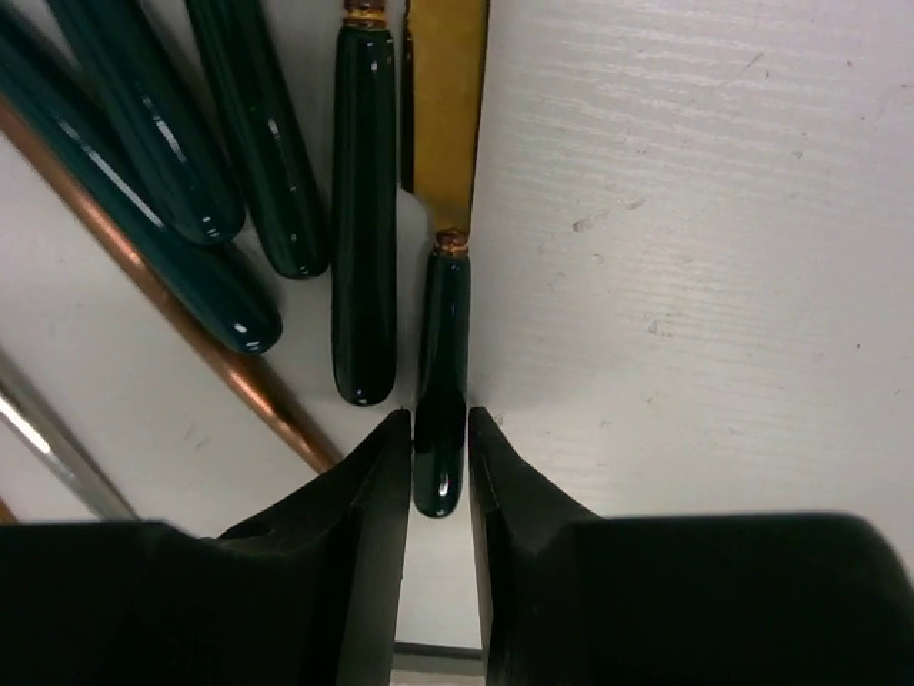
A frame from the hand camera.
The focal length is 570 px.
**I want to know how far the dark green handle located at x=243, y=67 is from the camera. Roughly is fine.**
From where the picture was taken, the dark green handle located at x=243, y=67 is about 100 millimeters away.

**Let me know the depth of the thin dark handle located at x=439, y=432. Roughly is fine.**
The thin dark handle located at x=439, y=432 is at a depth of 143 millimeters.

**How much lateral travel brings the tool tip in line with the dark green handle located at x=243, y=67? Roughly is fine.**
Seen from the wrist camera, the dark green handle located at x=243, y=67 is offset from the fingertips by 34 millimeters to the left.

